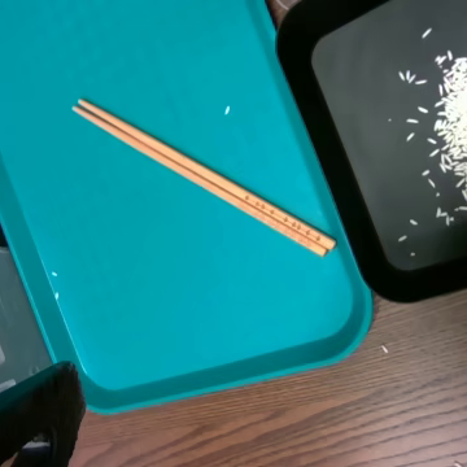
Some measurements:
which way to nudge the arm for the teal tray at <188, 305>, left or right left
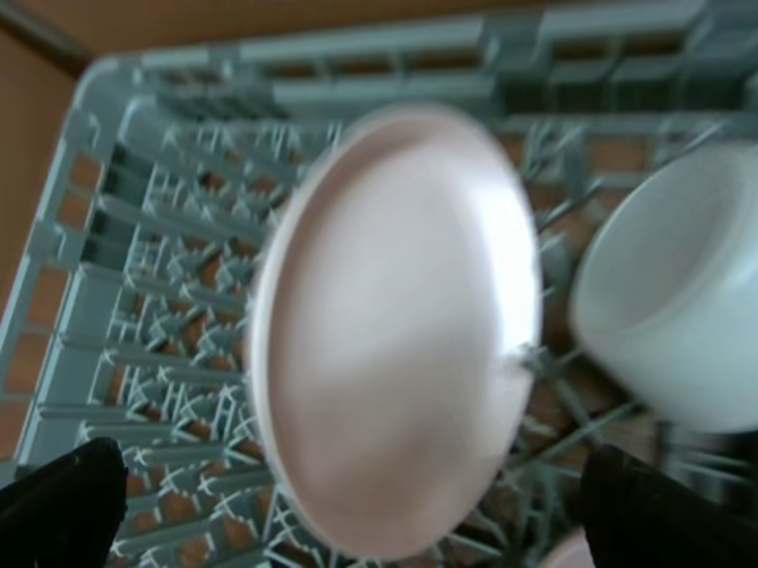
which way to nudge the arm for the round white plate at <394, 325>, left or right right
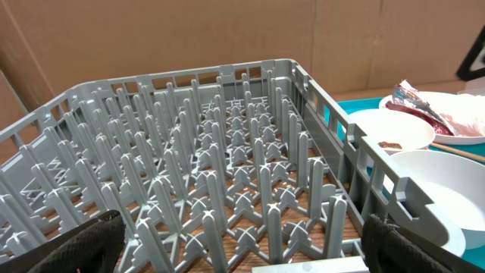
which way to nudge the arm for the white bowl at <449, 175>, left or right right
